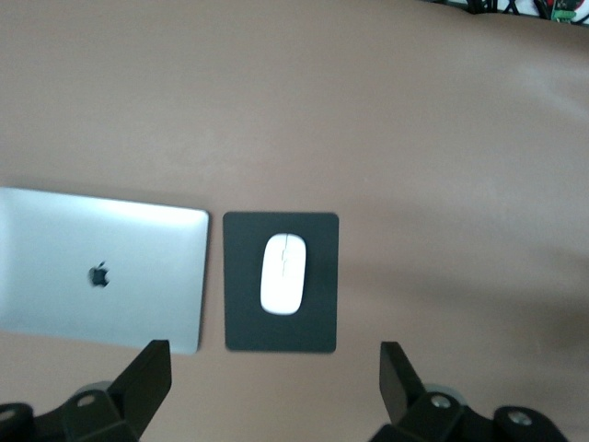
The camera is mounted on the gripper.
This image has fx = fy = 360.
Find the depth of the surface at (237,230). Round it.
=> Estimated at 20 inches.
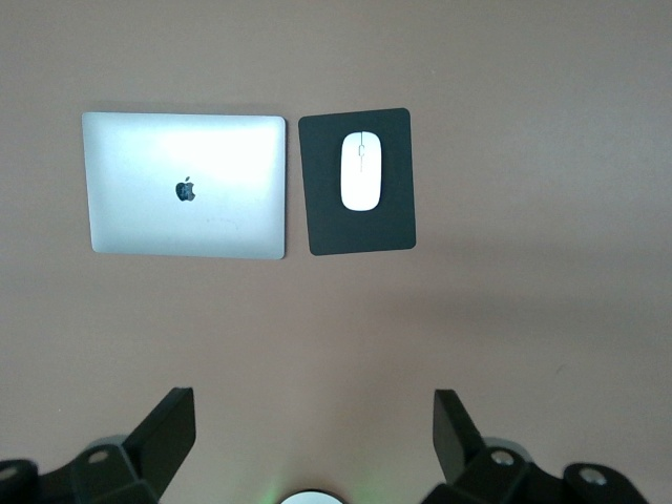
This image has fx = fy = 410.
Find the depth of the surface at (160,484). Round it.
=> Estimated at 5 inches.
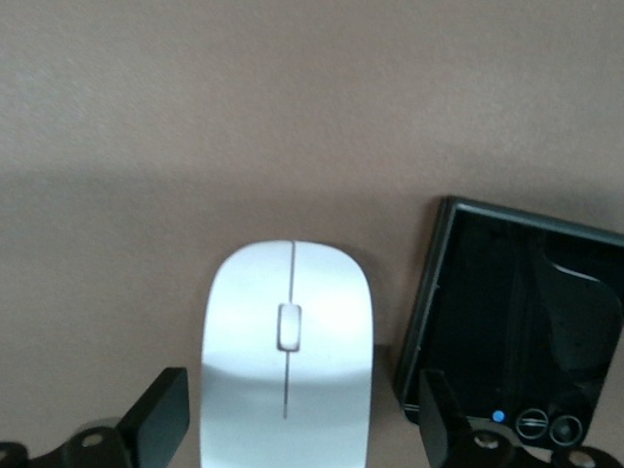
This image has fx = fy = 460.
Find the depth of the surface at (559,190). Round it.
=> Estimated at 6 inches.
